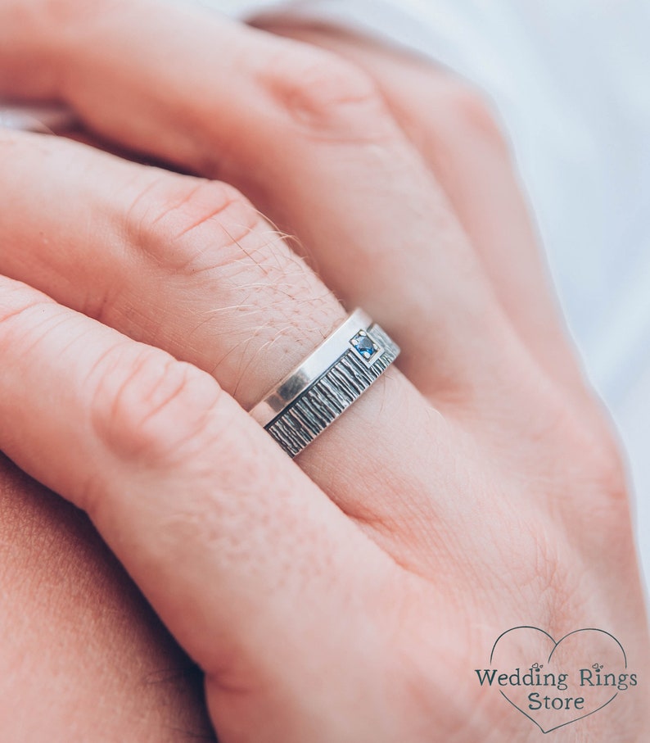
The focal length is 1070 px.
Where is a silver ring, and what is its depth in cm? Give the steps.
Position in the image: (327, 383)
Edge pixels: (271, 434), (381, 329)
Apparent size = sqrt((381 - 271)^2 + (434 - 329)^2) = 152 px
Physical size: about 1.9 cm
Depth = focal length * physical size / apparent size = 1070 * 1.9 / 152 = 13.4 cm
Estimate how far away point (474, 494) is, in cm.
14.1
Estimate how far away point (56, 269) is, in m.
0.14
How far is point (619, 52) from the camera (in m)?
0.19
